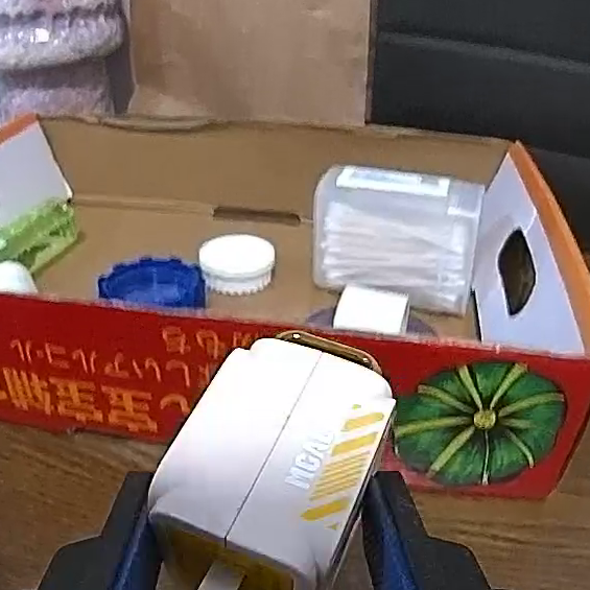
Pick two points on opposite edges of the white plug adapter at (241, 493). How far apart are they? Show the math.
Real size ≈ 3.3 cm
Endpoints: (160, 464), (350, 533)
Size in the image = √((350 − 160)² + (533 − 464)²) = 202 px
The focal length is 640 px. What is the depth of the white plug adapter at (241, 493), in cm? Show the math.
Depth = focal length × real size / size in the image = 640 × 3.3 / 202 = 10.5 cm
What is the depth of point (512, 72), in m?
0.360
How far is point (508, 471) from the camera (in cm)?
21.2
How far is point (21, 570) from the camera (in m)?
0.194
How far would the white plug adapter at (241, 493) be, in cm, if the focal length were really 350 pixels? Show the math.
Depth = focal length × real size / size in the image = 350 × 3.3 / 202 = 5.7 cm
